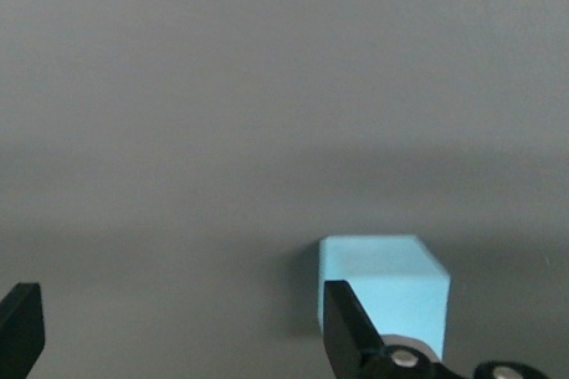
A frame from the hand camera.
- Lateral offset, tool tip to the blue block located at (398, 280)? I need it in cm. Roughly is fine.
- Roughly 11 centimeters right.
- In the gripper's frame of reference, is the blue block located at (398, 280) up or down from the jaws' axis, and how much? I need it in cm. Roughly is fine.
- Go 3 centimeters down.
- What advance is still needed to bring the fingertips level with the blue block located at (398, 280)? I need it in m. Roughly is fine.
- Close to 0.10 meters.
